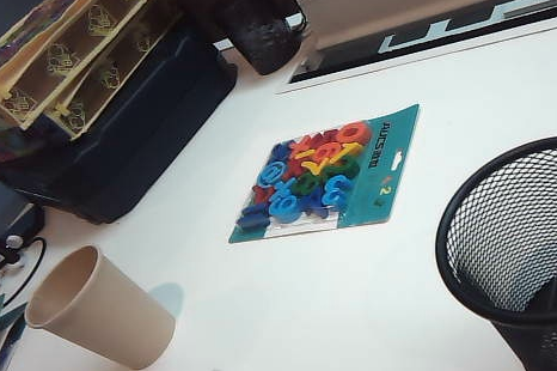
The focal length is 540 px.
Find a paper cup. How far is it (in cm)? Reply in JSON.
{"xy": [87, 303], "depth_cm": 39.7}
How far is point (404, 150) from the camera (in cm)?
45.7
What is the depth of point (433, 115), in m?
0.47
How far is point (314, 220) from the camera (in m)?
0.46
